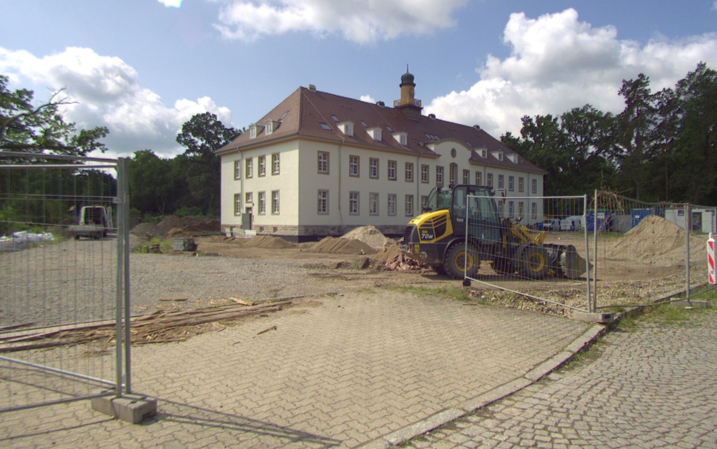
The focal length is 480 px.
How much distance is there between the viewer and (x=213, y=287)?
9.89 meters

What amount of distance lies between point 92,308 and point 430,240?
323 inches

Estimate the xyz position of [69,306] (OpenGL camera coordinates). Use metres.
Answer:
(-4.97, -1.35, -8.12)

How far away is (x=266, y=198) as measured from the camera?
5010 cm

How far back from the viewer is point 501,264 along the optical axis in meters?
14.5

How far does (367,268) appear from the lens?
52.6 ft

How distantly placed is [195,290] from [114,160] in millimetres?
6369

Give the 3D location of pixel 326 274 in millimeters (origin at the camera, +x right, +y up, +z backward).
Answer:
(-884, -1326, -13351)

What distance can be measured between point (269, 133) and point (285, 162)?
529 centimetres

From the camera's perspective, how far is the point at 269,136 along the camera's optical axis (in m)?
49.9

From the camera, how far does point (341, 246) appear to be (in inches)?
1213

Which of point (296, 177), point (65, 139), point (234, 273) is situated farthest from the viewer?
point (65, 139)

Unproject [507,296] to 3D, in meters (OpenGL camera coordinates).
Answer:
(2.86, -1.34, -9.30)

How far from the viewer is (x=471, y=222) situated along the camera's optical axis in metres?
13.0

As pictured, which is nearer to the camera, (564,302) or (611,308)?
(611,308)

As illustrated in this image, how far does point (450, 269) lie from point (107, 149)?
59.1 meters

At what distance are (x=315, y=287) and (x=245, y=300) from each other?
6.82 ft

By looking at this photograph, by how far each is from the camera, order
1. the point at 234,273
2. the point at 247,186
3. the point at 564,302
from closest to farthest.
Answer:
the point at 564,302 < the point at 234,273 < the point at 247,186

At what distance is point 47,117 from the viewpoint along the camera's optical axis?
159 feet

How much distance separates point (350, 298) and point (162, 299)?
3384 mm

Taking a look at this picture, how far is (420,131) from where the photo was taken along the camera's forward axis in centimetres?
6467

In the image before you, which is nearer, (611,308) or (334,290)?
(611,308)

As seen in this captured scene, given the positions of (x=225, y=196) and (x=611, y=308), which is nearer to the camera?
(x=611, y=308)
